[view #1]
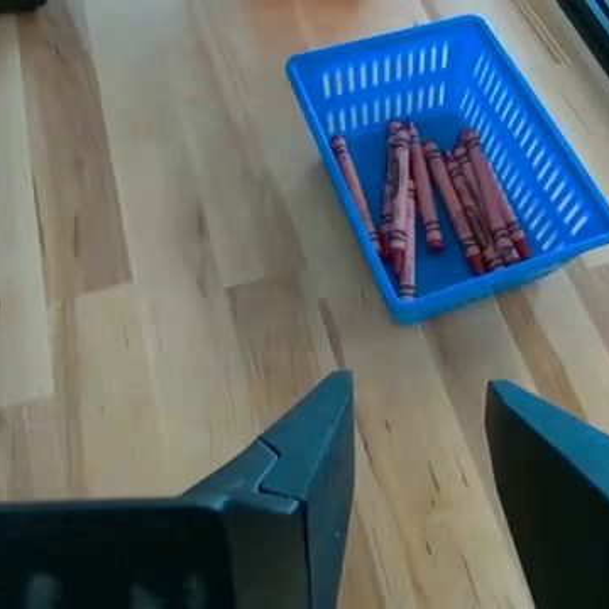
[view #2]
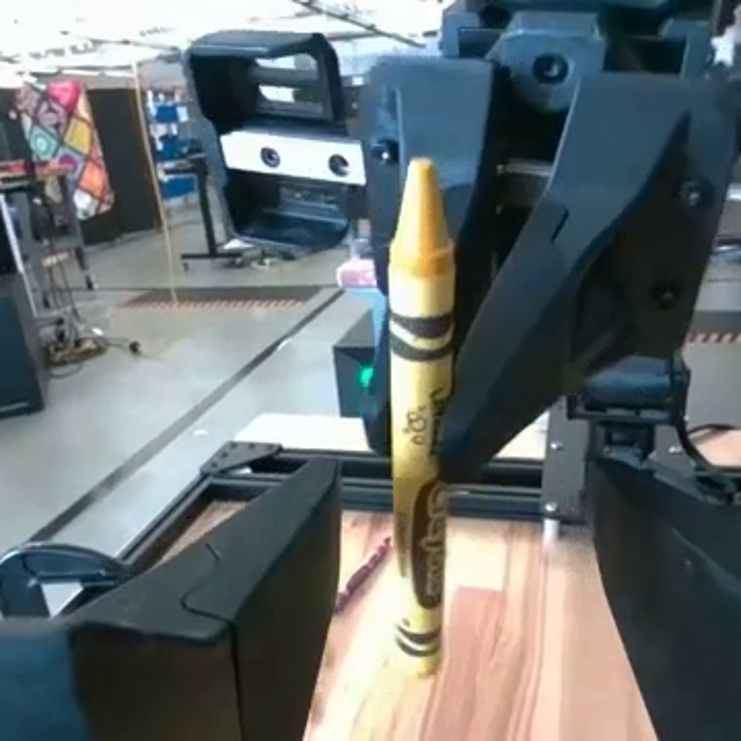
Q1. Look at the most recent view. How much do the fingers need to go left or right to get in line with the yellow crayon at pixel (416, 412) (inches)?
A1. Left 0.4 inches.

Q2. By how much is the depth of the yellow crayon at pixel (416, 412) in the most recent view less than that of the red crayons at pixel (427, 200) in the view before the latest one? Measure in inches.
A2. 8.3 inches.

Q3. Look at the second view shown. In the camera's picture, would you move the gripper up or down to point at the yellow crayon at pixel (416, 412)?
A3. Up.

